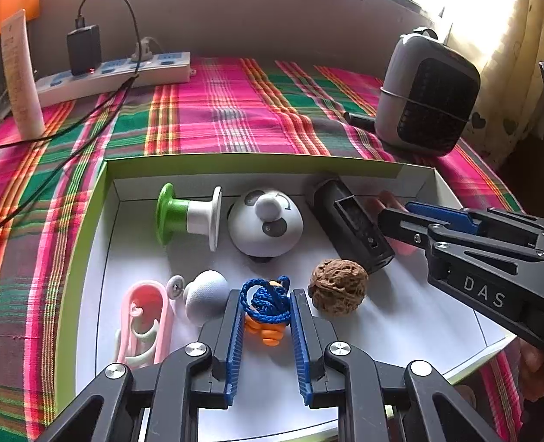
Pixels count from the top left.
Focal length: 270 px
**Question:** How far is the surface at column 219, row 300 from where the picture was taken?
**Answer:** 0.107 m

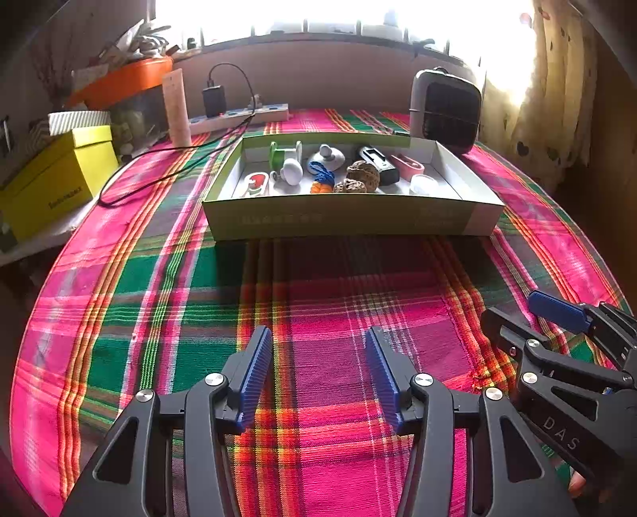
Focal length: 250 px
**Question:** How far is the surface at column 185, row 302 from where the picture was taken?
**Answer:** 0.141 m

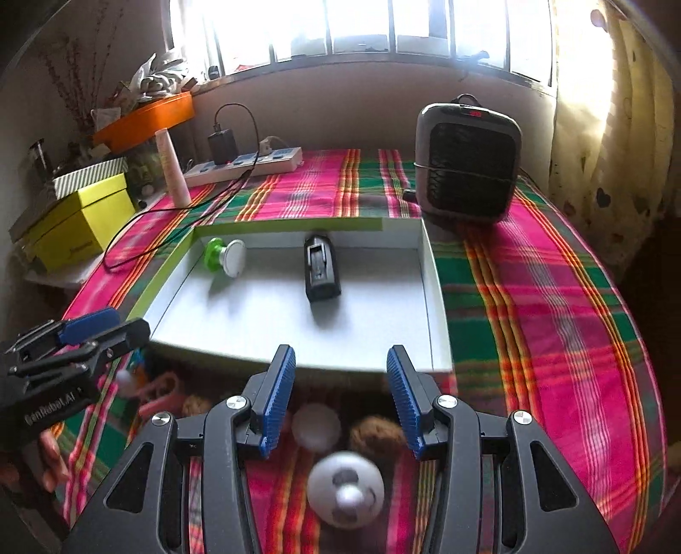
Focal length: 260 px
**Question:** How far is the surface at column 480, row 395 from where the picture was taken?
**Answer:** 0.143 m

